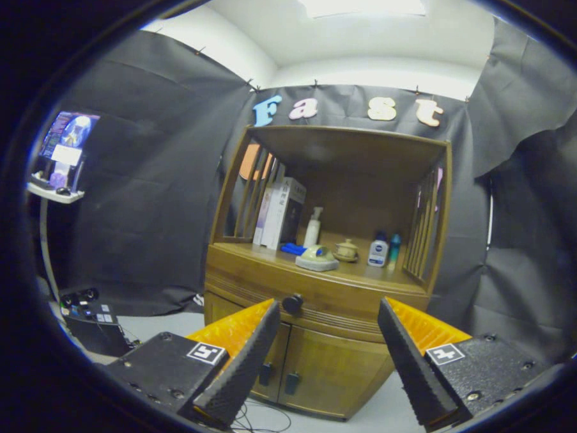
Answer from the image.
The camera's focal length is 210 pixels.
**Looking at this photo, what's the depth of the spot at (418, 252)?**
approx. 45.4 cm

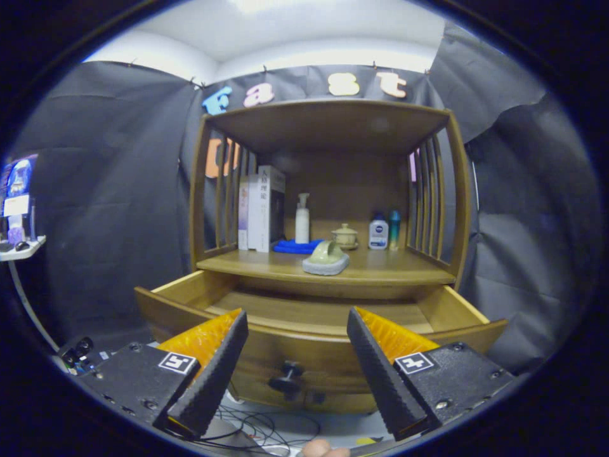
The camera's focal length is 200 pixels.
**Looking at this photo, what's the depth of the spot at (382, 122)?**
approx. 38.5 cm

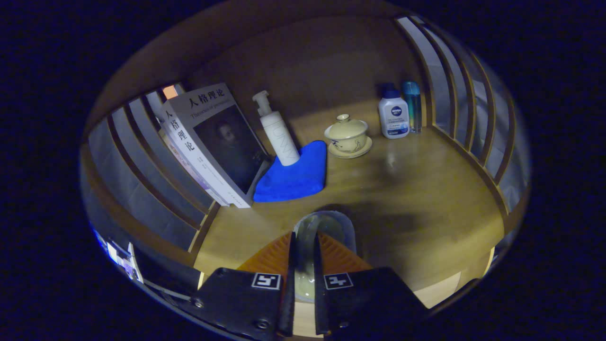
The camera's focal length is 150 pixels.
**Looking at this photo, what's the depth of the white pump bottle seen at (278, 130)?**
approx. 28.3 cm

